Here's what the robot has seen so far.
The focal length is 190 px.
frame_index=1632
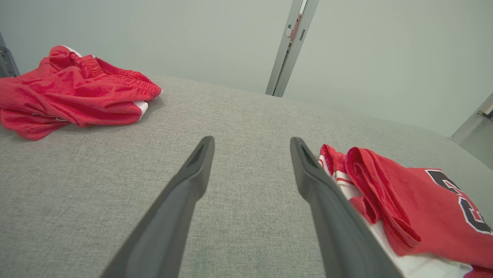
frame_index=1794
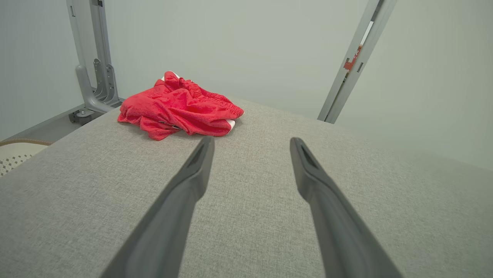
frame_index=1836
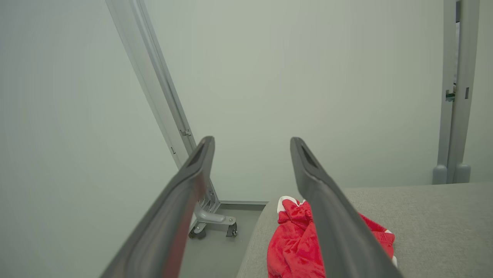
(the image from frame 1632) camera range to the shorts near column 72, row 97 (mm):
209
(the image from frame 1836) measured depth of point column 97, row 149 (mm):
572
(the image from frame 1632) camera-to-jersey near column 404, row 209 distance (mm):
198
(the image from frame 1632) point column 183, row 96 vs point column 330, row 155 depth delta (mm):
89
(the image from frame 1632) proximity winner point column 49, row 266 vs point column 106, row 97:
point column 49, row 266
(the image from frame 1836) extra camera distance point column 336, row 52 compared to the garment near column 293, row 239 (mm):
248
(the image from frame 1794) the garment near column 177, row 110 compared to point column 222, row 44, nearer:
garment near column 177, row 110
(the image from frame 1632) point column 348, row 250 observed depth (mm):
54
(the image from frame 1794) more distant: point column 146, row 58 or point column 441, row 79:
point column 146, row 58
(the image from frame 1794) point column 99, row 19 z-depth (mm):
738
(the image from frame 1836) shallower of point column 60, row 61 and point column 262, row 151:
point column 60, row 61
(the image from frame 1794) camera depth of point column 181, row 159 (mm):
265
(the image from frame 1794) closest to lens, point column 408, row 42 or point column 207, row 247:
point column 207, row 247
